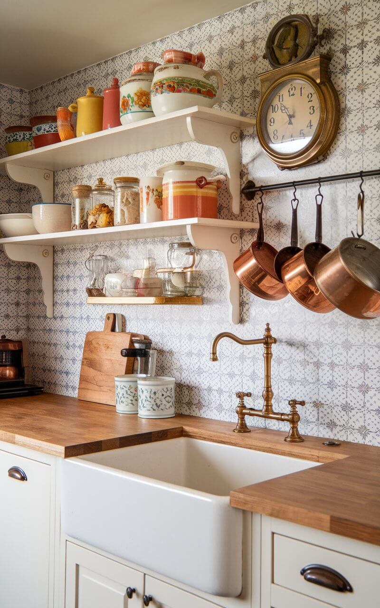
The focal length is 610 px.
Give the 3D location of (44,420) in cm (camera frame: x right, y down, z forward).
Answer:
(-51, 41, 213)

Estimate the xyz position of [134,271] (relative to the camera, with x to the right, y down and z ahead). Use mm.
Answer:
(-211, -121, 2285)

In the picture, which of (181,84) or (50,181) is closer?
(181,84)

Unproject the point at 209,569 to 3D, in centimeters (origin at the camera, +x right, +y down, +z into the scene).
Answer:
(4, 57, 129)

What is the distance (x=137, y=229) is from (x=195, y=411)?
2.28ft

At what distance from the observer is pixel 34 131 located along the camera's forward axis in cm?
261

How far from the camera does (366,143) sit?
1.74 metres

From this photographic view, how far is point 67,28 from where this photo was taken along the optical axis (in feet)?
7.59

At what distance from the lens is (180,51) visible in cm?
190

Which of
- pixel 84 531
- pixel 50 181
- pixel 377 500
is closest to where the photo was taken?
pixel 377 500

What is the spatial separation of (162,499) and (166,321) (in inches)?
40.3

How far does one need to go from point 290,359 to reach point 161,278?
23.2 inches

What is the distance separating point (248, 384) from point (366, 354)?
0.46 metres

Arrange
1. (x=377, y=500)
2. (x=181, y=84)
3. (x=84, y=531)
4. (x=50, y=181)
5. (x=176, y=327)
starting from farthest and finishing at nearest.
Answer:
(x=50, y=181), (x=176, y=327), (x=181, y=84), (x=84, y=531), (x=377, y=500)

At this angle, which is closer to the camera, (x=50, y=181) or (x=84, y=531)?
(x=84, y=531)

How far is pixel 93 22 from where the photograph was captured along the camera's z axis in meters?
2.25

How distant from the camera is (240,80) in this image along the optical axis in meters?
2.09

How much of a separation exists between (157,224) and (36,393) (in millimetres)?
1222

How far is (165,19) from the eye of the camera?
7.22 feet

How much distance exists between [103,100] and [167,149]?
0.31 m

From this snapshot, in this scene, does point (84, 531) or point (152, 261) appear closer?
point (84, 531)

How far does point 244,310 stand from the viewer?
2070 millimetres

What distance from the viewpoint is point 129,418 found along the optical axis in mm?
2162
